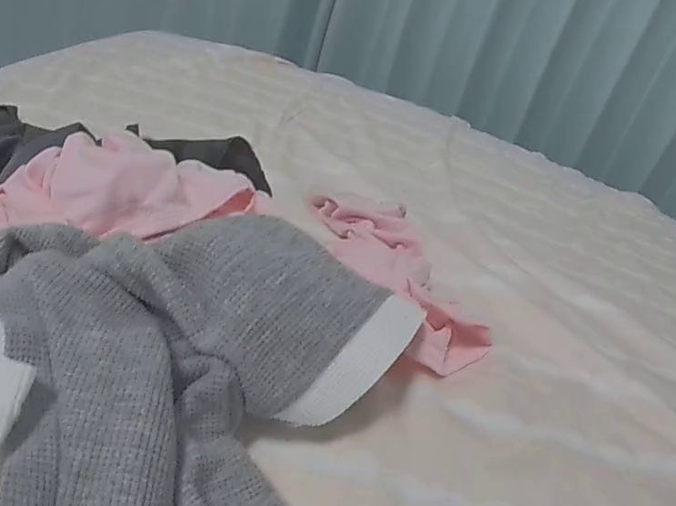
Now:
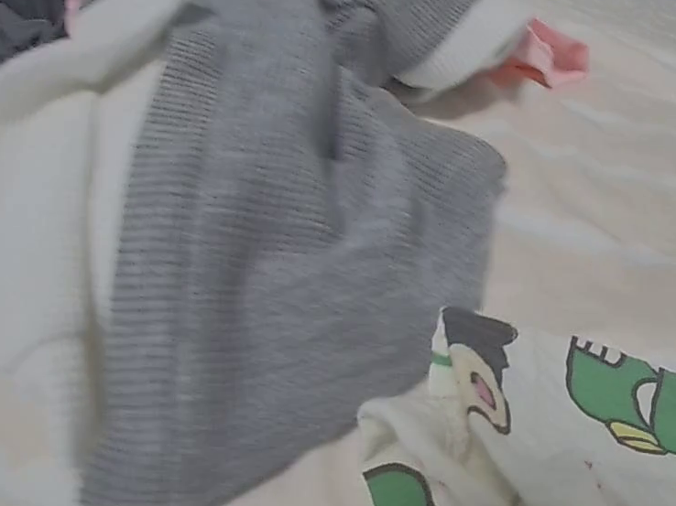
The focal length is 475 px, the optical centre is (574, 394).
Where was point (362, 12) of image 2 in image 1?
[218, 365]
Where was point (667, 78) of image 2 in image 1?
[574, 349]
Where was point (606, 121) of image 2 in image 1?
[491, 430]
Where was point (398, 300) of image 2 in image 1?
out of view
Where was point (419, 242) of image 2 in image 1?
out of view
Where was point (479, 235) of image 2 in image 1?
out of view
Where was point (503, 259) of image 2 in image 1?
out of view
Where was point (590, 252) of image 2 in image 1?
out of view
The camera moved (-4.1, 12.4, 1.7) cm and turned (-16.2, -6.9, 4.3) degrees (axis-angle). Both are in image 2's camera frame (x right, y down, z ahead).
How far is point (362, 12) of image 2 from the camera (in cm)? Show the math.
Same point in image 1: (218, 365)
Lens distortion: too large to triangulate
Depth by eye ~ 17.3 cm
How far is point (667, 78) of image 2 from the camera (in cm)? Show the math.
Same point in image 1: (574, 349)
Lens distortion: too large to triangulate
Depth by eye ~ 36.5 cm
